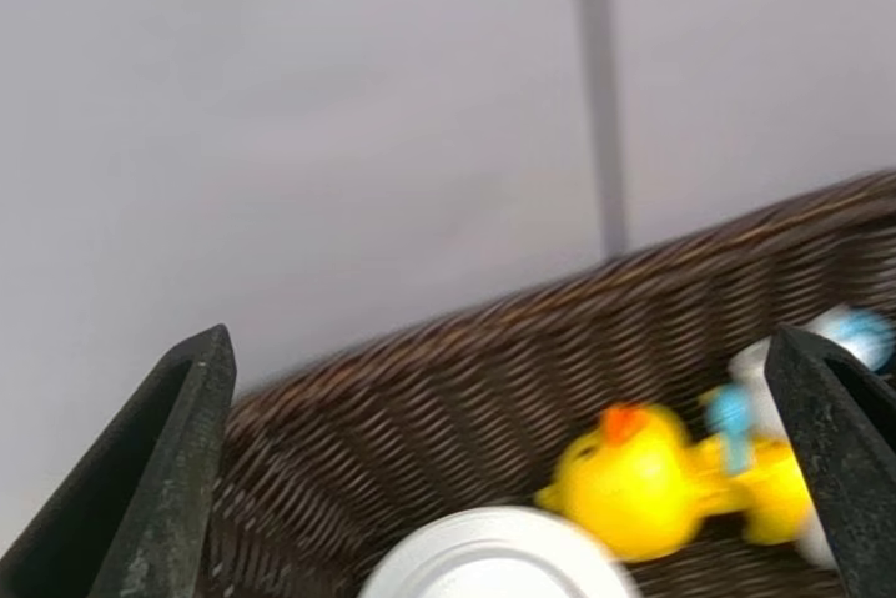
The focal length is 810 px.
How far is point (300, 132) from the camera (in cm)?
20.6
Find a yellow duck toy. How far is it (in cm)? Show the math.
Position in the image: (643, 483)
Edges: (560, 458), (802, 530)
Size in the image = √((802 − 560)² + (530 − 458)²) = 252 px
Actual size ≈ 8.9 cm
Depth = focal length × actual size ÷ size in the image = 810 × 8.9 ÷ 252 = 28.6 cm
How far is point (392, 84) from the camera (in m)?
0.201
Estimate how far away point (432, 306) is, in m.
0.281
